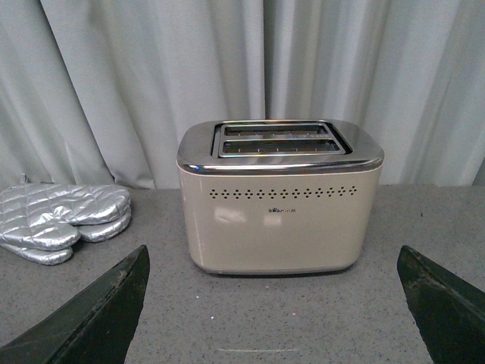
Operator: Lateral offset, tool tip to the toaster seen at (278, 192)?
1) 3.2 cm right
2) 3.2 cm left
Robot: 1) 3.2 cm right
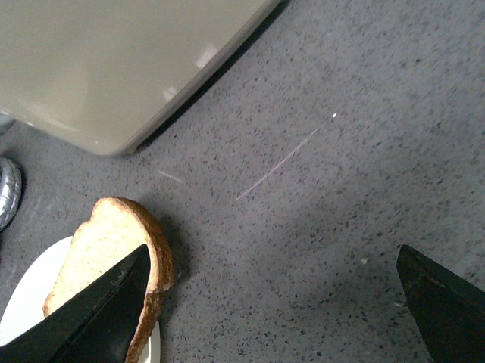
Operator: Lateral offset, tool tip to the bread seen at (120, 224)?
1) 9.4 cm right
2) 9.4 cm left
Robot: 2) 9.4 cm left
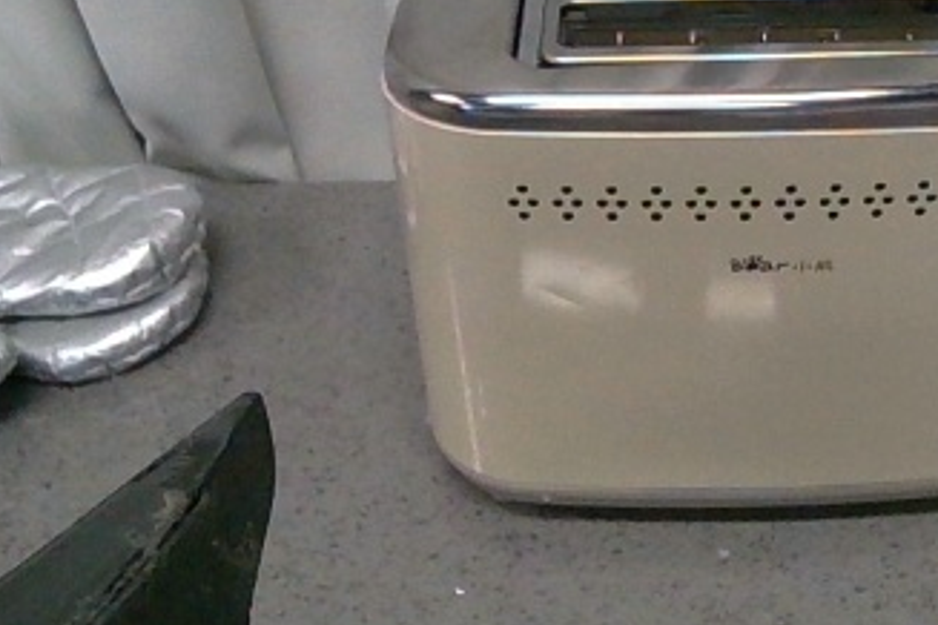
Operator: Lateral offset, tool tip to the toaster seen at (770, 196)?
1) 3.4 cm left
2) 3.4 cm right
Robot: 2) 3.4 cm right
